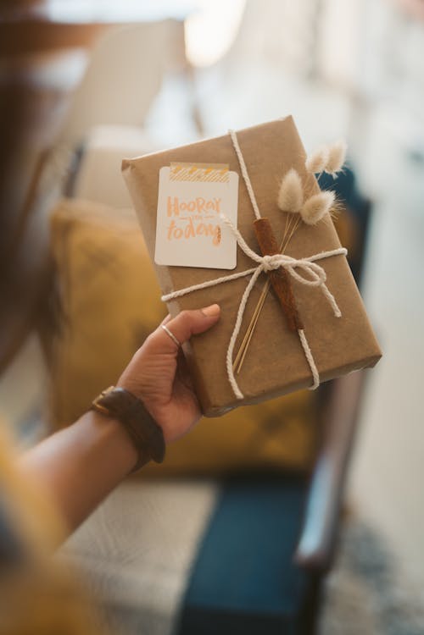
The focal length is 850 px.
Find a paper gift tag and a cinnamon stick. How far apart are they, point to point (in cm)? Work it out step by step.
Paper gift tag: at (196, 216), depth ≈ 66.7 cm
Cinnamon stick: at (278, 274), depth ≈ 66.4 cm
Gap across the image ≈ 7.9 cm
Depth gap = 66.7 − 66.4 = 0.3 cm
Total distance = √(gap across the image² + depth gap²) = √(7.9² + 0.3²) = 7.9 cm
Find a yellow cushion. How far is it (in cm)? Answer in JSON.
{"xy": [119, 332], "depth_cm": 93.6}
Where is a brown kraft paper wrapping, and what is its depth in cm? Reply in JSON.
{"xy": [272, 330], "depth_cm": 66.7}
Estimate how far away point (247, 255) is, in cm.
66.6
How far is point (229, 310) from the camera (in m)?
0.666
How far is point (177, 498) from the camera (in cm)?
104.4
